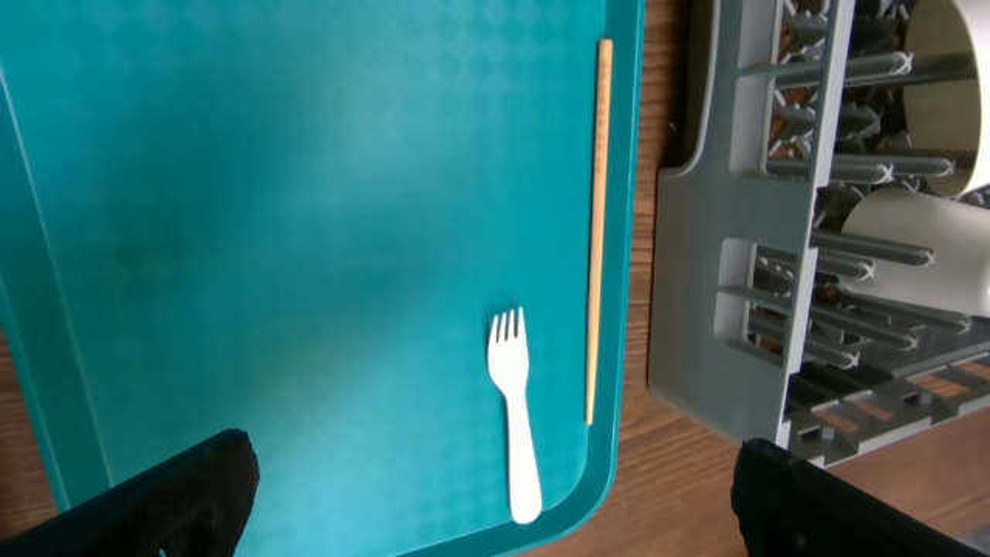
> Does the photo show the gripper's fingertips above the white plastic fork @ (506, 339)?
No.
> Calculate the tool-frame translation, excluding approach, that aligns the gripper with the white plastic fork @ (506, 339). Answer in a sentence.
The gripper should go 1 cm right and 9 cm down.
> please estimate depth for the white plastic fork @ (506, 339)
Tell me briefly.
Looks like 30 cm.
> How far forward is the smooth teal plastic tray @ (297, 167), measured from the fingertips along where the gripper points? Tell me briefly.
Roughly 17 cm.
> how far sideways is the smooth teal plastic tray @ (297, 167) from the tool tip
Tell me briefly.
Close to 9 cm left.
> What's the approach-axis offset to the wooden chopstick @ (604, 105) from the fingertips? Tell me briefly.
23 cm in the pointing direction.
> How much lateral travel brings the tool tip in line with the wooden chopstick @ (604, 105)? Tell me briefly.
For the wooden chopstick @ (604, 105): 6 cm right.
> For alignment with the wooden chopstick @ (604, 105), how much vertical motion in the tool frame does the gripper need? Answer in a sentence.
Moving 4 cm up aligns it.
